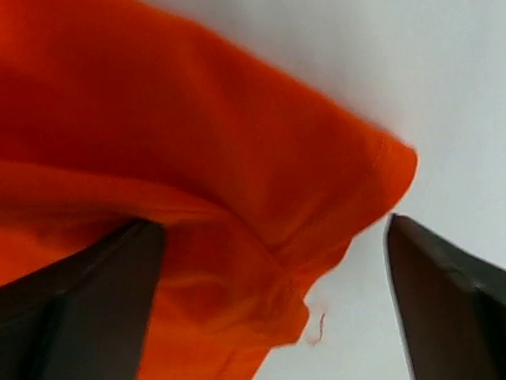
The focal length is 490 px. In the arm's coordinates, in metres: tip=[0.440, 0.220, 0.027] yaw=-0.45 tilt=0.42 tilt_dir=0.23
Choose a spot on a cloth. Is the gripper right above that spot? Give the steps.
Cloth: at (53, 108)
Spot straight below the gripper: (264, 212)
Error right in the image ≈ -0.052 m
Error up in the image ≈ 0.044 m
Image right, in the arm's axes = (cos(yaw), sin(yaw)) = (cos(-0.45), sin(-0.45)) = (0.900, -0.435)
Image up, in the arm's axes = (-sin(yaw), cos(yaw)) = (0.435, 0.900)
Move = error right * image right + error up * image up = -0.052 * (0.900, -0.435) + 0.044 * (0.435, 0.900) = (-0.028, 0.062) m
New position = tip + move = (0.440, 0.220) + (-0.028, 0.062) = (0.412, 0.282) m
Length of the move = sqrt((-0.028)^2 + 0.062^2) = 0.068 m
Lined up (within 0.02 m)? 0.068 >= 0.02, so no
